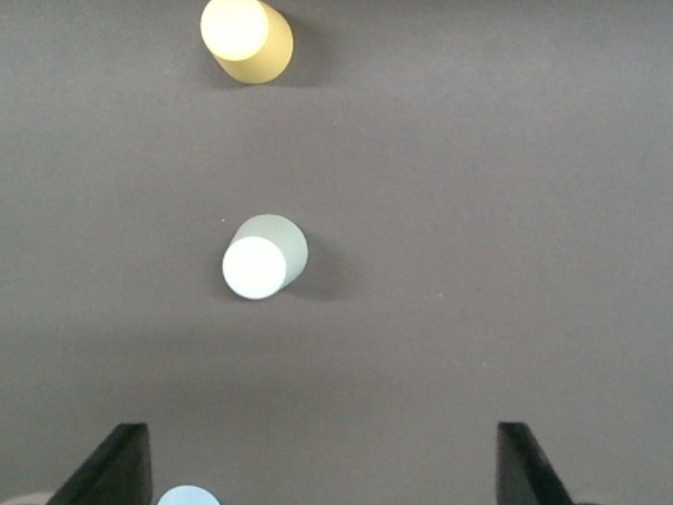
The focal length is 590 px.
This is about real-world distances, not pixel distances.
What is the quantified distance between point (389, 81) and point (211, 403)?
383mm

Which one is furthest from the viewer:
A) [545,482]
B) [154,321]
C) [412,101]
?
[154,321]

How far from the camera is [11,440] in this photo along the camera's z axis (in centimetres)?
66.0

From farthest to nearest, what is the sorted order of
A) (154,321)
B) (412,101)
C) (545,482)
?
(154,321)
(412,101)
(545,482)

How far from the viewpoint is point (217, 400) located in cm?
63.8

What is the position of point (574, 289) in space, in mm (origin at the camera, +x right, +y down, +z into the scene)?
(241, 37, 593)

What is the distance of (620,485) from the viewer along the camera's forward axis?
2.056 ft

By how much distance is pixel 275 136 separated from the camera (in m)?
0.586

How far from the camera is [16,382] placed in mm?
648

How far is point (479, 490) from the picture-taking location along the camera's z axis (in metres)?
0.637

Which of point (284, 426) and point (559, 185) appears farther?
point (284, 426)

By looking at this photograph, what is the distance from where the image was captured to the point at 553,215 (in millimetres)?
582

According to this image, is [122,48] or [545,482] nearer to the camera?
[545,482]

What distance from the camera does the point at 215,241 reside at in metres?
0.608

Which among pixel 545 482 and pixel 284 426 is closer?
pixel 545 482

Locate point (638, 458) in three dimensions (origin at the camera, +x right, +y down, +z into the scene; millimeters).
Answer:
(320, 218, 620)

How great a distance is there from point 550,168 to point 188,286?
1.262ft

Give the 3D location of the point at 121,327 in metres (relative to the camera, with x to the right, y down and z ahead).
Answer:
(-0.227, 0.079, 0.630)

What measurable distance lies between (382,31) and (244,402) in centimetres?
40.5

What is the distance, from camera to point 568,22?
1.801ft

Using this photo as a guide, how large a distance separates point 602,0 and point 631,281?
0.276 m

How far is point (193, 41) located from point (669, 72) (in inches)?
18.18

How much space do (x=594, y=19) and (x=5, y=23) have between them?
1.888ft
